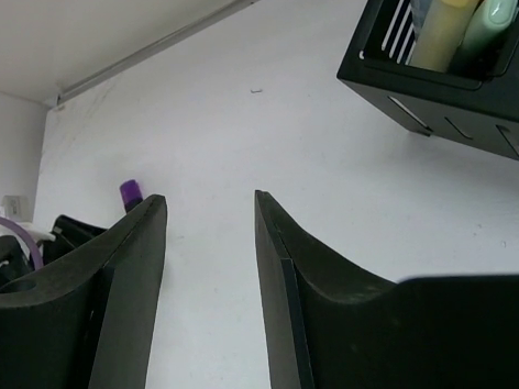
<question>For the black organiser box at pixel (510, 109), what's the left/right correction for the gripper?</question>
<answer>right 13.9cm</answer>
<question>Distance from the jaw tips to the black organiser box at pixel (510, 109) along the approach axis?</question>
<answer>6.0cm</answer>
